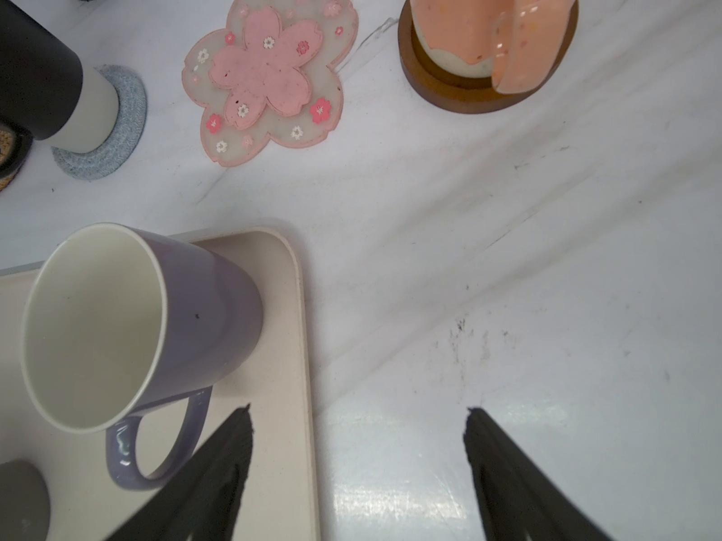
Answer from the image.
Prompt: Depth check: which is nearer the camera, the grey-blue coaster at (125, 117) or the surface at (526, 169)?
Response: surface at (526, 169)

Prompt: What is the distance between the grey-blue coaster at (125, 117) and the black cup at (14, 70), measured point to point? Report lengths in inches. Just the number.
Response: 2.8

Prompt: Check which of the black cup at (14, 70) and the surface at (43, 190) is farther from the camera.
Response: surface at (43, 190)

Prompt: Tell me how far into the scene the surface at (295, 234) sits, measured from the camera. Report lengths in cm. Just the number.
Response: 21.6

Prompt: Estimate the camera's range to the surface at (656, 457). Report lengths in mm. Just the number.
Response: 159

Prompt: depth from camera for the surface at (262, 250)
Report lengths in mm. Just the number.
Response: 216

